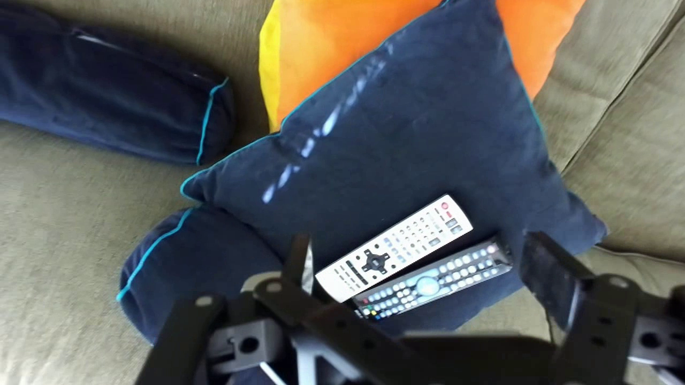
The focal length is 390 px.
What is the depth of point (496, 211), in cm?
43.3
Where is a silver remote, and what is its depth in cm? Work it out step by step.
Pixel: (436, 225)
Edges: (326, 291), (461, 210)
Size in the image = sqrt((461 - 326)^2 + (291 - 210)^2) = 157 px
True size: about 18.7 cm
Depth = focal length * true size / size in the image = 390 * 18.7 / 157 = 46.5 cm
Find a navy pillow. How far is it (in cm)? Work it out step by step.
Pixel: (98, 89)
Edges: (94, 145), (125, 35)
Size in the image = sqrt((125 - 94)^2 + (145 - 35)^2) = 114 px
True size: about 16.9 cm
Depth = focal length * true size / size in the image = 390 * 16.9 / 114 = 57.8 cm
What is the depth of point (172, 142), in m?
0.601
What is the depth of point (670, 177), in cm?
84.0
